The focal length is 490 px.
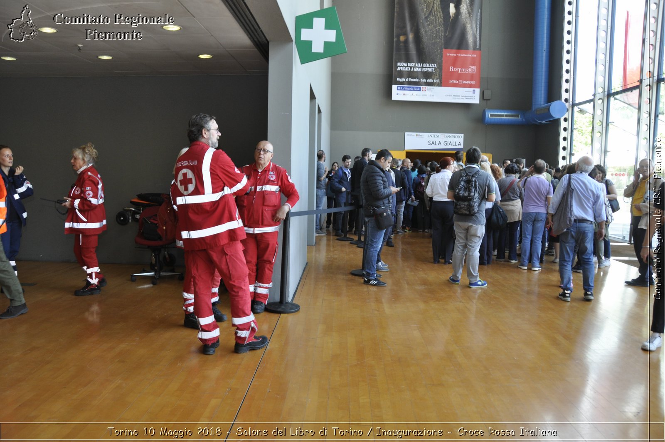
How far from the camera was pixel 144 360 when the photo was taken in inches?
130

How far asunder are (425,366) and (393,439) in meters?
0.97

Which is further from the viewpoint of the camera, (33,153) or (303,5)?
(33,153)

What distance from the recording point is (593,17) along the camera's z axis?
1109cm

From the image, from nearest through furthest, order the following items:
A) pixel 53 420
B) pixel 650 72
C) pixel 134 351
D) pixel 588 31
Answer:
pixel 53 420 < pixel 134 351 < pixel 650 72 < pixel 588 31

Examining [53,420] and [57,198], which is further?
[57,198]

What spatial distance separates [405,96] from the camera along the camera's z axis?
1302 cm

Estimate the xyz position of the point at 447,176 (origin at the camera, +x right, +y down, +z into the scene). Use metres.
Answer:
(1.64, -0.64, 6.98)

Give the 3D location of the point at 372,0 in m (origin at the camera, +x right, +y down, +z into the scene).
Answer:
(1.07, -5.87, 13.05)

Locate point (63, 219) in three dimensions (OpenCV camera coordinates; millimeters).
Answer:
(-3586, -22, 6547)

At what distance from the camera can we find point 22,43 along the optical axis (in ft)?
15.6

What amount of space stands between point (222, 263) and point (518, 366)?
2.13m

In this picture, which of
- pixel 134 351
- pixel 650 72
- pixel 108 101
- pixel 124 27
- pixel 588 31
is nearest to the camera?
pixel 134 351

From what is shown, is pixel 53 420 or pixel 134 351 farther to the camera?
pixel 134 351

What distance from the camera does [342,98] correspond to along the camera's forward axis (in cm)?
1321

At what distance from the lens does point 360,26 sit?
13078mm

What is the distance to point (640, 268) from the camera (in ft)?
19.9

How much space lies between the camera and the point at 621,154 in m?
9.81

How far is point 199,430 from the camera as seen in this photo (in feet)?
7.94

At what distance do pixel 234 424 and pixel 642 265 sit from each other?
18.5 feet

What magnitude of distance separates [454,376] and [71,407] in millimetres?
2243

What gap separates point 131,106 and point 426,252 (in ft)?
16.3

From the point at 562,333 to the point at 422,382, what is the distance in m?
1.74
